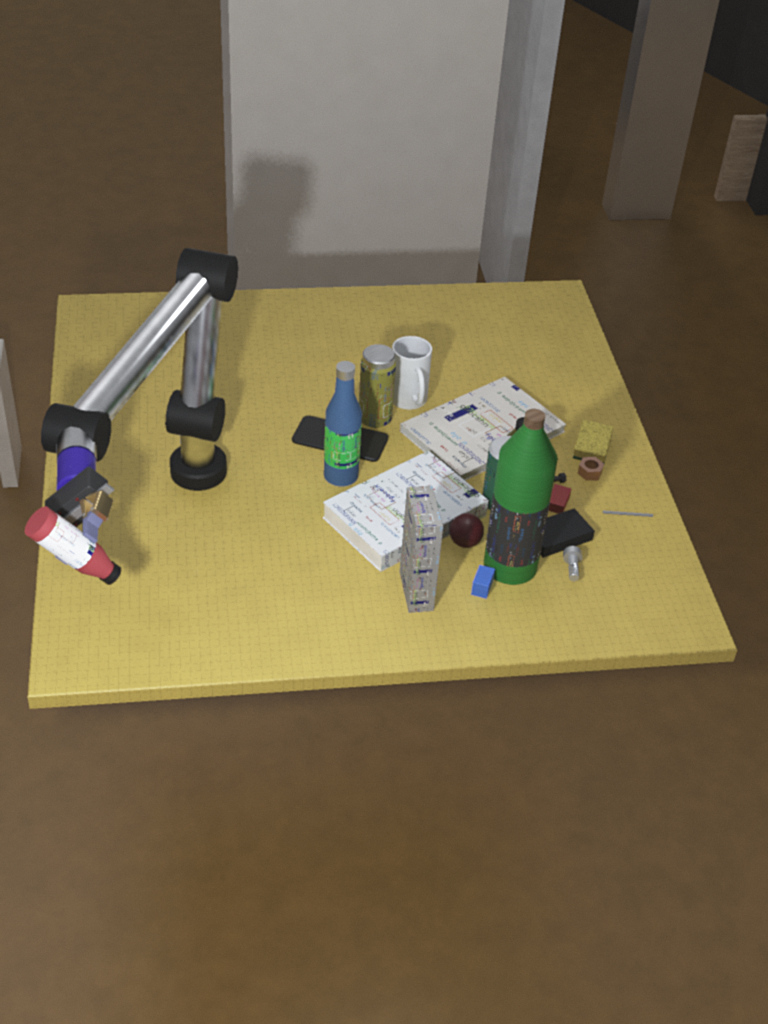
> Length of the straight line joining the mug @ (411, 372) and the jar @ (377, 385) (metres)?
~0.09 m.
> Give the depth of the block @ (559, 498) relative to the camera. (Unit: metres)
~2.29 m.
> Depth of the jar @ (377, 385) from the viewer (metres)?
~2.36 m.
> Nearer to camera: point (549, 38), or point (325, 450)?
Point (325, 450).
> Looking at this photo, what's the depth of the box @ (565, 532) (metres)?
~2.22 m.
